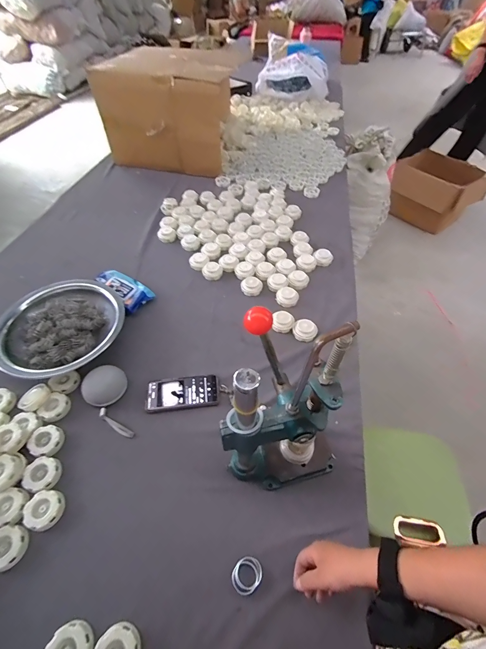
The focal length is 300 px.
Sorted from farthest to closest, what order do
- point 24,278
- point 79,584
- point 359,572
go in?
point 24,278, point 79,584, point 359,572

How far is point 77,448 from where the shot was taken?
2.370 ft

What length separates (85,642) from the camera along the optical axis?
519 millimetres

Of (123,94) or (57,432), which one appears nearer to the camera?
(57,432)

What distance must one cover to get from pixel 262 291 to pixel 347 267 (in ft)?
1.006

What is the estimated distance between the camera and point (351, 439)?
674mm

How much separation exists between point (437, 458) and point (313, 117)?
2049 mm

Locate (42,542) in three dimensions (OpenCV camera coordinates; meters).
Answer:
(-0.418, 0.454, 0.633)

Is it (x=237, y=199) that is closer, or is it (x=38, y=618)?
(x=38, y=618)

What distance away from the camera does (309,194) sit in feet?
4.452

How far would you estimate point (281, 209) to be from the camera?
4.046 ft

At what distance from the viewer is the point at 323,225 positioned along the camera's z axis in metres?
1.223

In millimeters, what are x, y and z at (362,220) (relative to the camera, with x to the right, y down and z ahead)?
(838, -733, 2132)

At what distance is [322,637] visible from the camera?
1.541ft

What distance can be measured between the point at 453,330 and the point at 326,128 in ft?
4.792

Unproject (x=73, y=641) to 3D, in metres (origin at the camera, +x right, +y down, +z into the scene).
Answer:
(-0.293, 0.547, 0.524)

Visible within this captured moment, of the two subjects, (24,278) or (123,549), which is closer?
(123,549)

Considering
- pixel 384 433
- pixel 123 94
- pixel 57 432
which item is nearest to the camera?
pixel 57 432

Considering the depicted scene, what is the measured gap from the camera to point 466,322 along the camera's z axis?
186.1 cm

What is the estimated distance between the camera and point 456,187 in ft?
7.302

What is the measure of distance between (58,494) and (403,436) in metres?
1.007

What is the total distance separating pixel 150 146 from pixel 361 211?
1412 millimetres

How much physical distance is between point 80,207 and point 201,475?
1280mm
